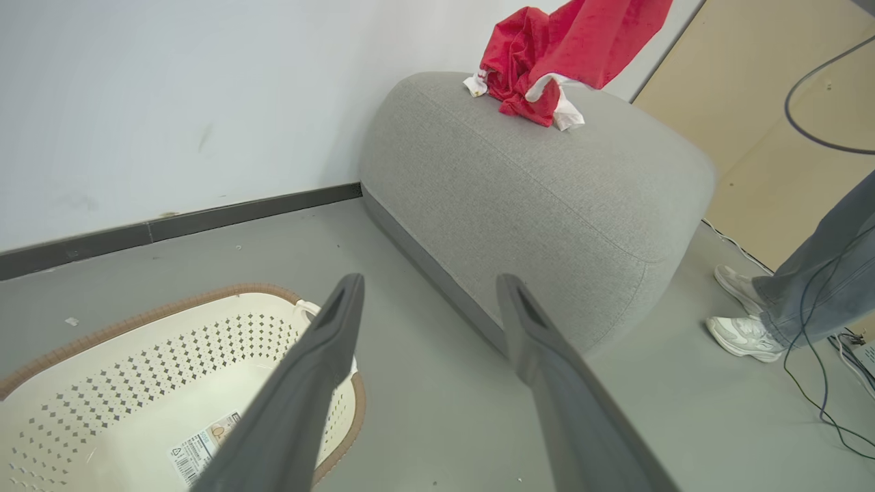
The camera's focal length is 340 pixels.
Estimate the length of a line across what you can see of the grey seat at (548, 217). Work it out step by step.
Real size ≈ 52.8 cm
Edges: (375, 117), (666, 285)
Size in pixels = √((666 − 375)² + (285 − 117)²) = 336 px
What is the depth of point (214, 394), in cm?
42.1
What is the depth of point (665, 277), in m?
0.462
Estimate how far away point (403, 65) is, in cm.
63.8
